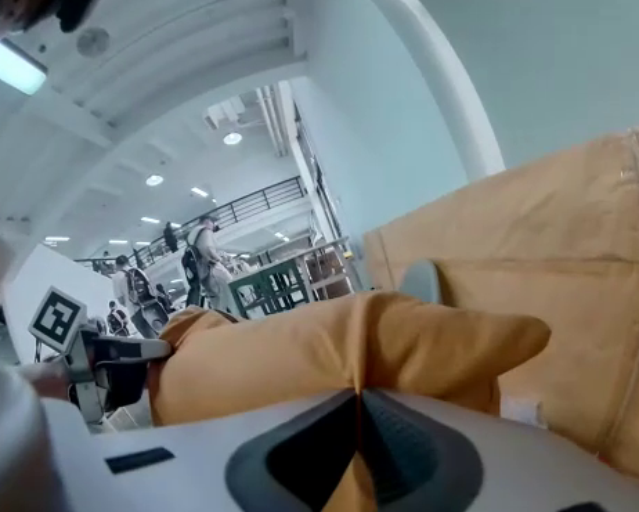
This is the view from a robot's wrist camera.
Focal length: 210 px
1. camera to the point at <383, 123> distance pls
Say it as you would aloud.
eighty-nine centimetres
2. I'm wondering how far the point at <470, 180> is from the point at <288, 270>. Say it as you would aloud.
two hundred fourteen centimetres
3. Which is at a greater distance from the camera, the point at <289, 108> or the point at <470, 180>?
the point at <289, 108>
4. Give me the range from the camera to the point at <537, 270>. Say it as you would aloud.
thirty-two centimetres
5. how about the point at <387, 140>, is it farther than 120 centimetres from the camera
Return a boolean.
false
